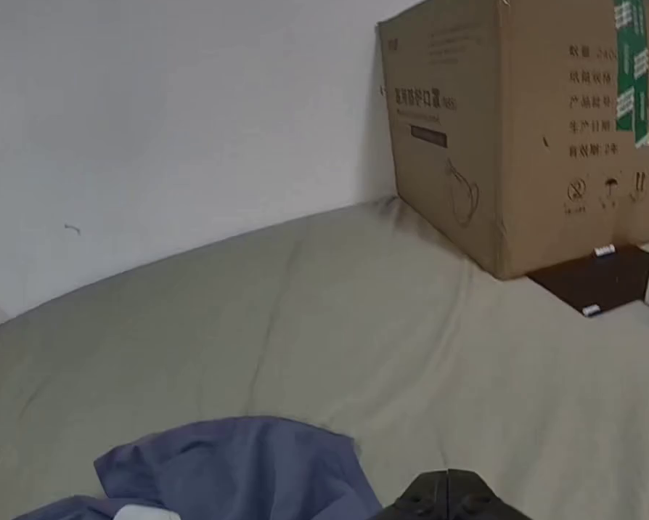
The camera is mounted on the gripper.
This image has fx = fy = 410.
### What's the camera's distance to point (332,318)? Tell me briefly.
Measured from the camera, point (332,318) is 63.2cm away.

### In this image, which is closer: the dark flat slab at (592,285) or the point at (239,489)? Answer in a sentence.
When the dark flat slab at (592,285) and the point at (239,489) are compared by distance to the camera, the closer is the point at (239,489).

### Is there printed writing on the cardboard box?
Yes, dark printed characters.

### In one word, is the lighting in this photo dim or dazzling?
Dim

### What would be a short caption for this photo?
Cardboard box and crumpled cloth by a wall

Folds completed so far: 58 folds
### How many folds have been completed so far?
58 folds have been completed so far.

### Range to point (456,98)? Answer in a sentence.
Seen from the camera, point (456,98) lies at a depth of 65.4cm.

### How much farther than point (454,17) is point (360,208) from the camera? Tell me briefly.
The front-to-back separation from point (454,17) back to point (360,208) is 51.9cm.

